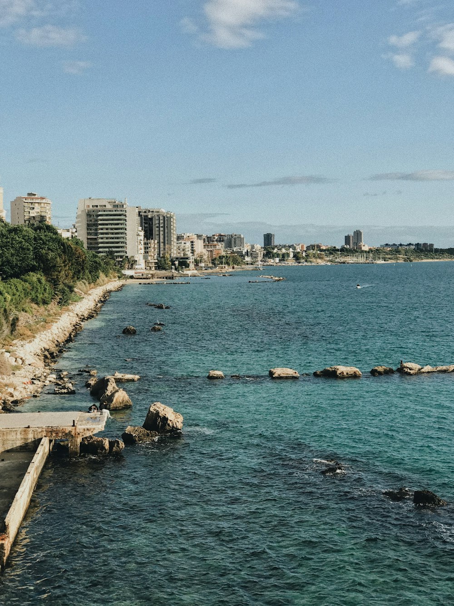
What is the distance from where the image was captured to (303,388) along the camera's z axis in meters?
57.5

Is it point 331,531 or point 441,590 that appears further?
point 331,531

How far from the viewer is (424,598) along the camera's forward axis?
2358cm

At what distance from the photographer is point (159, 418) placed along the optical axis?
139 feet

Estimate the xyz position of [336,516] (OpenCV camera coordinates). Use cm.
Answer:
(550, 1074, 3012)

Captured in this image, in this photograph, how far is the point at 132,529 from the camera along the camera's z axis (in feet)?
95.6

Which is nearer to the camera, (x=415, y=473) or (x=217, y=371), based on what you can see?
(x=415, y=473)

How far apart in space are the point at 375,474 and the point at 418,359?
39912 millimetres

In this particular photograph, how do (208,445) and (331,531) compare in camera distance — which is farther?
(208,445)

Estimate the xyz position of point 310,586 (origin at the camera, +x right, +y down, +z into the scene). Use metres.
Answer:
(3.43, 11.57, 24.47)

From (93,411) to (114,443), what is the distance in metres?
5.84

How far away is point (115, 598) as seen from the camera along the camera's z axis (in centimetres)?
2358

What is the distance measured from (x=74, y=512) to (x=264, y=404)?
23.5m

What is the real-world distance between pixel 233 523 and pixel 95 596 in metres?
8.13

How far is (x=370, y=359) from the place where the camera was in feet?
238

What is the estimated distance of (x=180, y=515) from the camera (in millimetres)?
30609

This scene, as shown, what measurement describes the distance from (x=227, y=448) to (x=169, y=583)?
15906 millimetres

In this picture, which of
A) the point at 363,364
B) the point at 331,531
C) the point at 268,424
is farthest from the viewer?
the point at 363,364

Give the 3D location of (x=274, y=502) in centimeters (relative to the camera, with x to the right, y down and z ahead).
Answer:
(253, 1060, 3189)

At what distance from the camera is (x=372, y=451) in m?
39.7

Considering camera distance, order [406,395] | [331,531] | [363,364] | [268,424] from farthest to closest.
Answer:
[363,364] > [406,395] > [268,424] > [331,531]

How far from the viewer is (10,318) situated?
7250 centimetres

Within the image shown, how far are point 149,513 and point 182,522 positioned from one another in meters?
2.03
